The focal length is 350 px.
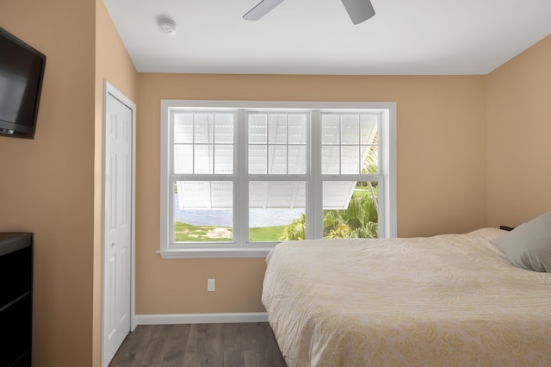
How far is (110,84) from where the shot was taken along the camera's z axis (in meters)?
2.52

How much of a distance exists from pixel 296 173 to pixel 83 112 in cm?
196

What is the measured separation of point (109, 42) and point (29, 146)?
3.05 feet

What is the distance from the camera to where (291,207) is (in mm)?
3531

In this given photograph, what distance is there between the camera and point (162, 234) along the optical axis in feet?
10.7

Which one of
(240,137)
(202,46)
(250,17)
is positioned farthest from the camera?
(240,137)

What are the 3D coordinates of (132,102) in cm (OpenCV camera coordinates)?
(-126, -72, 306)

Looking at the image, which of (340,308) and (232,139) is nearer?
(340,308)

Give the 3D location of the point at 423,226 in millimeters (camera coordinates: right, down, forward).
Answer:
(1448, 418, 3406)

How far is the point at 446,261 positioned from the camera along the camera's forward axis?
2.22 metres

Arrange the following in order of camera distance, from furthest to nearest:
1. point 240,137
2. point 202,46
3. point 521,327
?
point 240,137
point 202,46
point 521,327

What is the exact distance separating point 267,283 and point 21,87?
201 centimetres

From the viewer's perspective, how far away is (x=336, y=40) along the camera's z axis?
2865 mm

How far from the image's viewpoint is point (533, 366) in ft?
3.90

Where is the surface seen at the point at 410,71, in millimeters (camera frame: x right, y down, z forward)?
(1299, -1075, 3350)

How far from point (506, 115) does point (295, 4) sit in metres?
2.17

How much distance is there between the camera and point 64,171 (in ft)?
7.31

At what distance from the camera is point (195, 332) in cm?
307

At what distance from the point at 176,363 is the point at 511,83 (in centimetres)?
362

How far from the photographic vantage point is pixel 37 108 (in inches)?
85.1

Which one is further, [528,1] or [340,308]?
[528,1]

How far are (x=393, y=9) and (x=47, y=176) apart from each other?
2.60m
